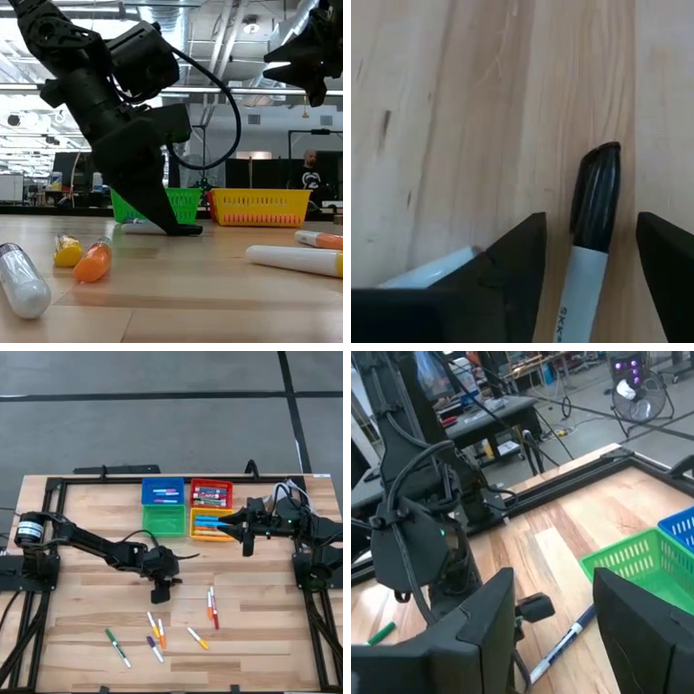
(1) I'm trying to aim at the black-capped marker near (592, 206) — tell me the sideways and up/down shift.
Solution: left by 0.1 inches; up by 0.6 inches
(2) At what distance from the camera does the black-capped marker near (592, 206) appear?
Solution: 3.6 inches
